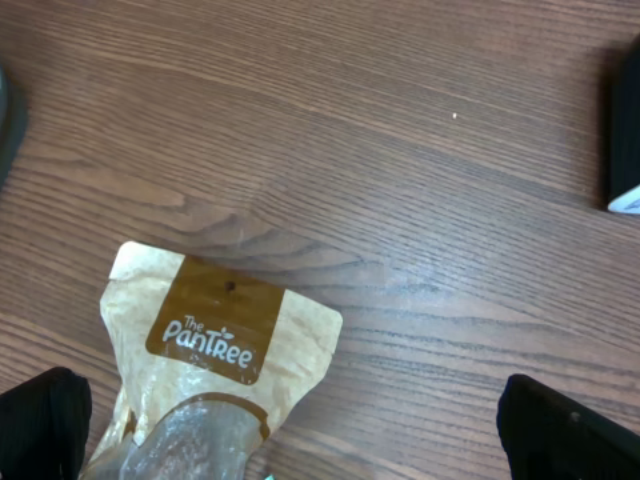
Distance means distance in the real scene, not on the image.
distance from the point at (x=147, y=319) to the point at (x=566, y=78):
33.0 centimeters.
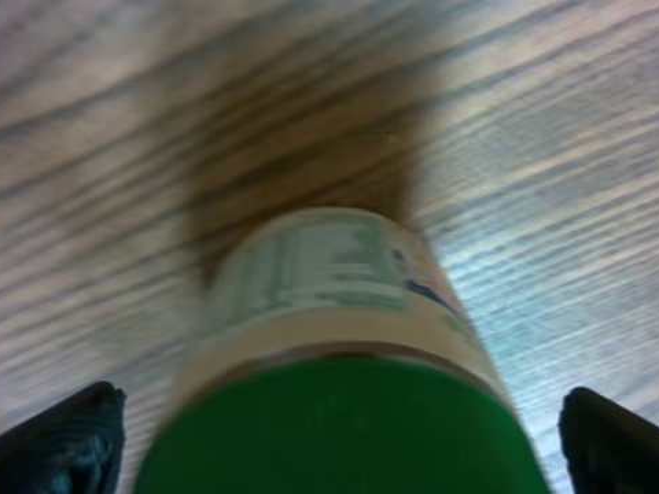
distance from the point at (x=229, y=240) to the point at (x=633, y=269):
11.9 centimeters.
